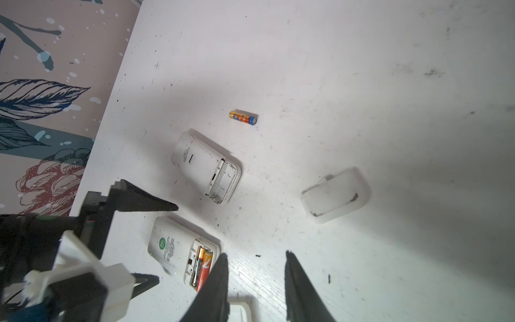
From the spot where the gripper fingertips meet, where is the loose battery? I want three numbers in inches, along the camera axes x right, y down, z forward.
-0.7, -3.9, 5.5
